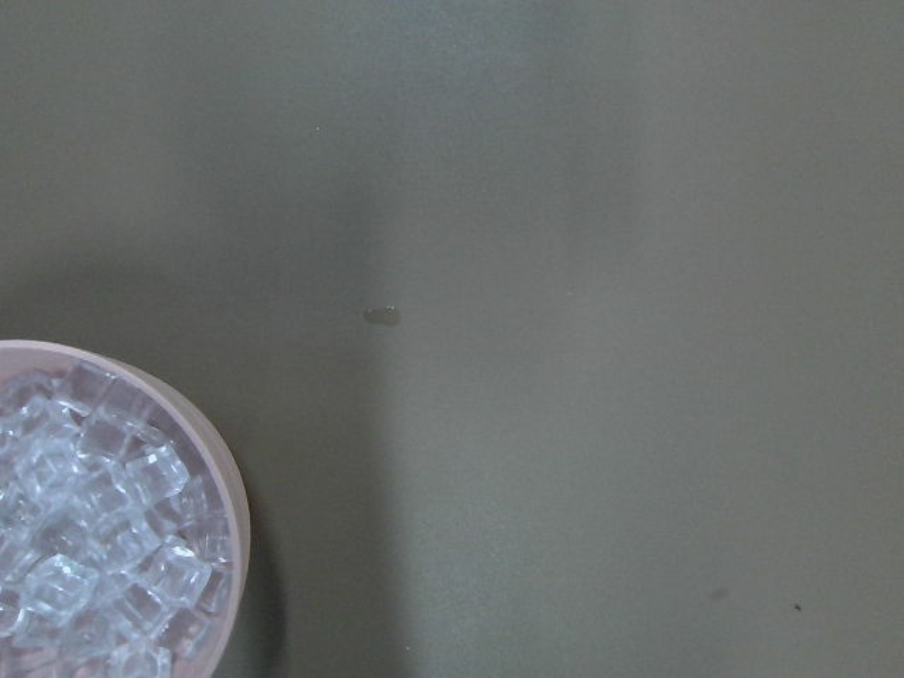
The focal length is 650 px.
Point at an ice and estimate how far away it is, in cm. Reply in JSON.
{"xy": [177, 575], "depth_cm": 33.4}
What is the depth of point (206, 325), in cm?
38.6
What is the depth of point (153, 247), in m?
0.385
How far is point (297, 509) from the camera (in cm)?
38.7
